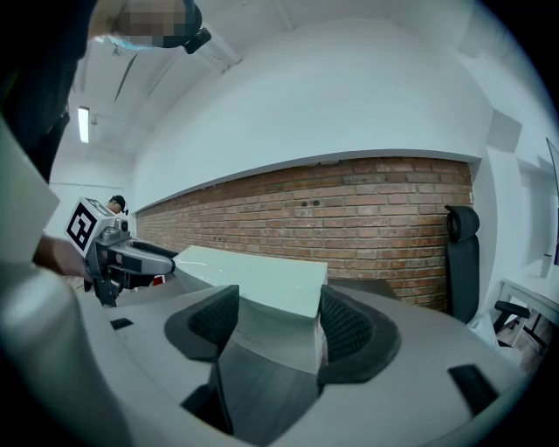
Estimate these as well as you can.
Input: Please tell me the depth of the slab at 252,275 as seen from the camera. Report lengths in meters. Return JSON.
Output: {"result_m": 0.109}
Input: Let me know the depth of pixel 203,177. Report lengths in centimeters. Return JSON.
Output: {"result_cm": 95.9}
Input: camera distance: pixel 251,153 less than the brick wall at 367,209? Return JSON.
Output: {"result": false}
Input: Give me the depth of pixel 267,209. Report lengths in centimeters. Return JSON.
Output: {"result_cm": 88.0}
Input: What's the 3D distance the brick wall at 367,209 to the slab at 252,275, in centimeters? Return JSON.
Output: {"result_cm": 73.8}
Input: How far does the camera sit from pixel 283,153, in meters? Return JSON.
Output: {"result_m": 0.681}
